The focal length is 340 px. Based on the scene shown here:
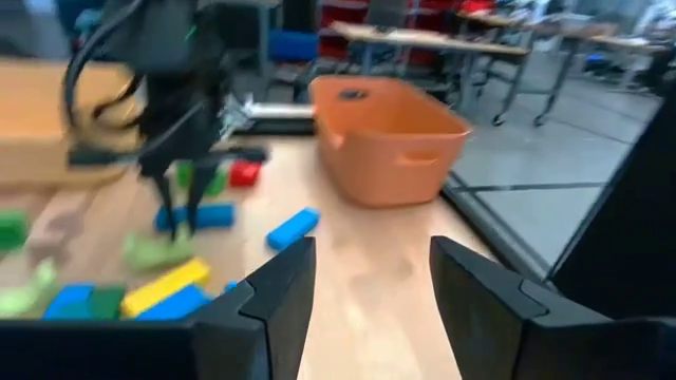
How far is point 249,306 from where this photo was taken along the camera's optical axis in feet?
0.206

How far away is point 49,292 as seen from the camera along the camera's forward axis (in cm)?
29.6

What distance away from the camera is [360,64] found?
3370mm

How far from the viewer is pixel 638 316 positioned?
118.2 centimetres

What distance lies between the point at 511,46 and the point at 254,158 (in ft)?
11.638

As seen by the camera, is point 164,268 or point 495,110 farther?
point 495,110

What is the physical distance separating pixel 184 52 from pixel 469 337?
0.280 m

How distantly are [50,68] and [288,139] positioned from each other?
38.1 cm

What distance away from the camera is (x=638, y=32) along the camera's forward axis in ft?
13.255

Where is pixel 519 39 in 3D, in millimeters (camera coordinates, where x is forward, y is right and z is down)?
(3197, 1678, -1429)

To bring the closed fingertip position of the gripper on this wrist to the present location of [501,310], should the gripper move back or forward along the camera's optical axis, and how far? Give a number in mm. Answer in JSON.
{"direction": "back", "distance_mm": 43}

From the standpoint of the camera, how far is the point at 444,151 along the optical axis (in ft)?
1.495

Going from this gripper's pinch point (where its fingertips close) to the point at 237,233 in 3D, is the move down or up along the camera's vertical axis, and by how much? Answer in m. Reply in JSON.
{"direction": "down", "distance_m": 0.033}

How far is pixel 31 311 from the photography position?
29.2 cm

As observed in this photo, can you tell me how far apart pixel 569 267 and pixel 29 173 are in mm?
1782

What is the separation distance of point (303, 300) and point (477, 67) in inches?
164.46

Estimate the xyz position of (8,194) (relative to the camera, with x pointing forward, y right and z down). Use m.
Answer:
(0.433, -0.424, 0.005)

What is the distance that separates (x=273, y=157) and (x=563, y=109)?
435.1 cm

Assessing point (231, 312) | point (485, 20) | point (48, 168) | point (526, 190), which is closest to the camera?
point (231, 312)

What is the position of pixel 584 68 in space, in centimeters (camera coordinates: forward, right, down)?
(460.8, 331.3, -167.5)

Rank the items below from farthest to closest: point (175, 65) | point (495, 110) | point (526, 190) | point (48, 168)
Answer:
1. point (495, 110)
2. point (526, 190)
3. point (48, 168)
4. point (175, 65)

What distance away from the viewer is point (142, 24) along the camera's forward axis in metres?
0.254

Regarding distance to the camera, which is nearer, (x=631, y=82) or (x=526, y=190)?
(x=526, y=190)

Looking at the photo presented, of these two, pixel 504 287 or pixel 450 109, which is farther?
pixel 450 109

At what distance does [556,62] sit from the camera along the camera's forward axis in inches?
143.46

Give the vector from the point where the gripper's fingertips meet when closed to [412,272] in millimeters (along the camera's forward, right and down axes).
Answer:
(281, 71, 75)

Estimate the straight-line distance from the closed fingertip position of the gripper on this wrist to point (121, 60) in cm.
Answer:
25.6
